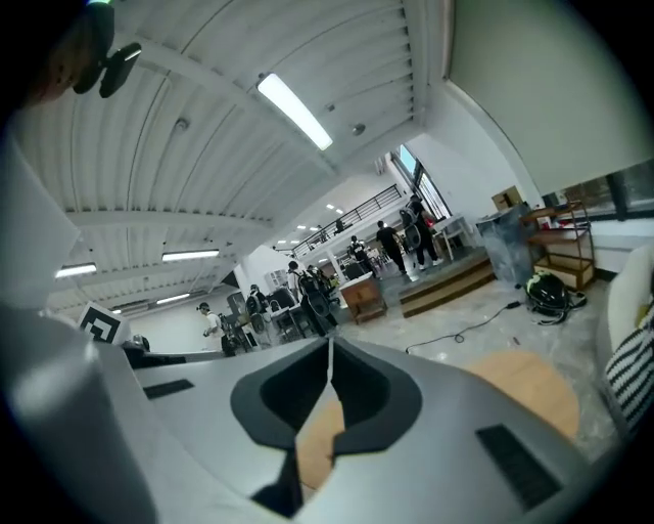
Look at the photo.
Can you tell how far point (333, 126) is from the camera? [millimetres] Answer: 1745
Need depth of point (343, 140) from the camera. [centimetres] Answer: 209.3
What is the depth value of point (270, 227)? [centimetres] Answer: 343.1
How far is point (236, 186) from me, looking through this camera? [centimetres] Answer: 198.6
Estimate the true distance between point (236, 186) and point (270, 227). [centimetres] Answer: 148.3
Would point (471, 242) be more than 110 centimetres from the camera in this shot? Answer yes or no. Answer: Yes
